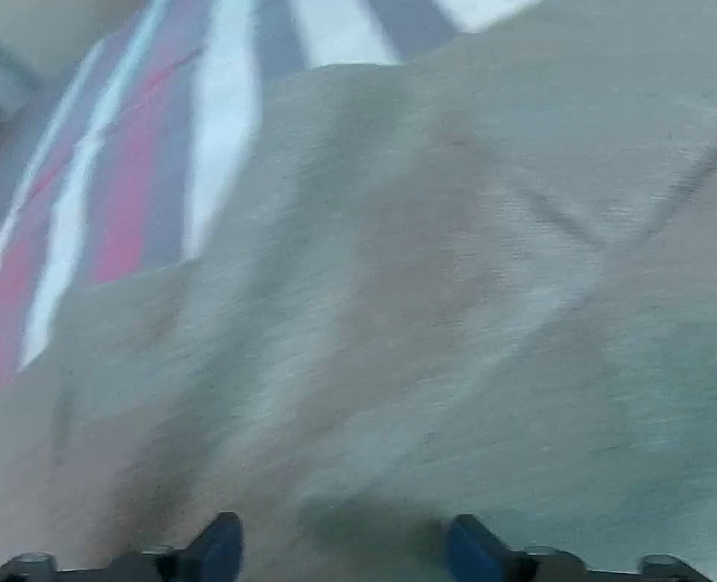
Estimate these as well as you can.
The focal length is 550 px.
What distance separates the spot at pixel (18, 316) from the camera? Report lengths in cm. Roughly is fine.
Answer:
Roughly 46 centimeters.
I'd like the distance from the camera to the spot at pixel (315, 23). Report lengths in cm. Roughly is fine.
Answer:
Close to 43 centimeters.
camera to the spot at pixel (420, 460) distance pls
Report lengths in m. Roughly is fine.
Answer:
Its depth is about 0.15 meters.
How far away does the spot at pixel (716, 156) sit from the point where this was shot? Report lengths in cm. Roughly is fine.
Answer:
18 centimeters.
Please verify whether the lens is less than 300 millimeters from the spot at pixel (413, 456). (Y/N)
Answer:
Y
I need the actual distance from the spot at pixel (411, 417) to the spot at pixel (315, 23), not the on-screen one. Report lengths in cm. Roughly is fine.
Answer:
Roughly 39 centimeters in a straight line.
